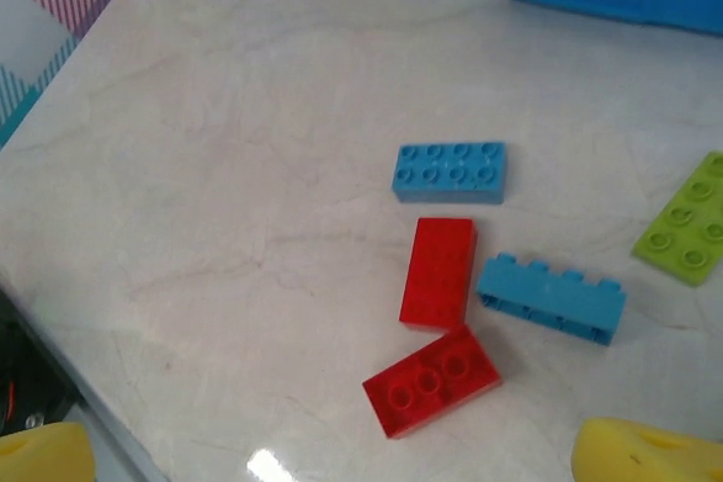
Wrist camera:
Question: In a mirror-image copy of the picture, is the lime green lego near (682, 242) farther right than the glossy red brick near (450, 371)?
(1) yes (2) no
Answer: 2

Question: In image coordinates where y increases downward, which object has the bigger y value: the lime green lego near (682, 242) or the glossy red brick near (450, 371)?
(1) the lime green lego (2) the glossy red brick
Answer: 2

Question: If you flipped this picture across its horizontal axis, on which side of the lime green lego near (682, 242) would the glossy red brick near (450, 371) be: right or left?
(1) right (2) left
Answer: 2

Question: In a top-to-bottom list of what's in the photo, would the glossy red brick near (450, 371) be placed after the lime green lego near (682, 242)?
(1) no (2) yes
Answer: 2

